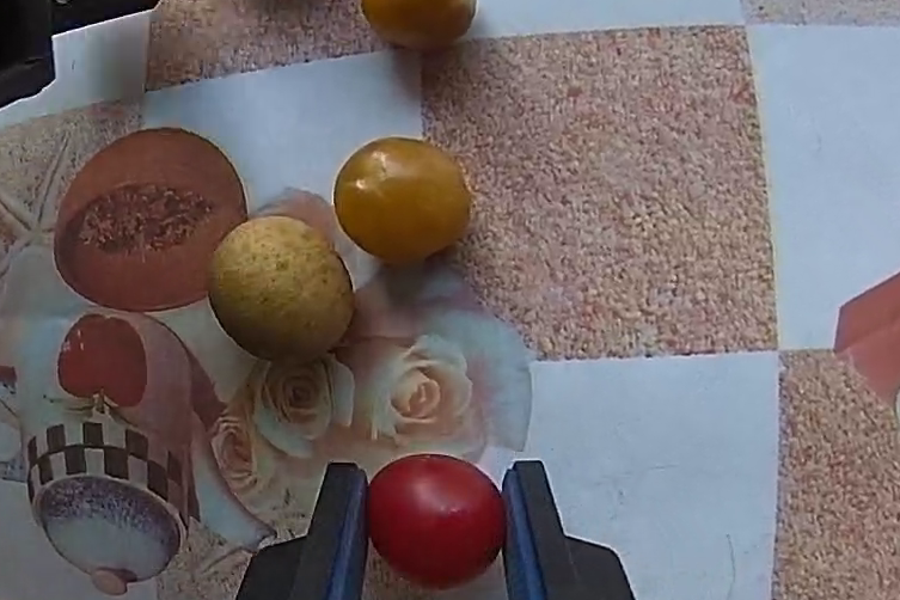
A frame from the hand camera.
The breadth of the yellow tomato at pixel (398, 190) is about 2.3 cm.
The real width of the tan round fruit at pixel (279, 281) is roughly 2.6 cm.
The z-distance from the camera to the yellow tomato at pixel (398, 190) is 12.4 cm.
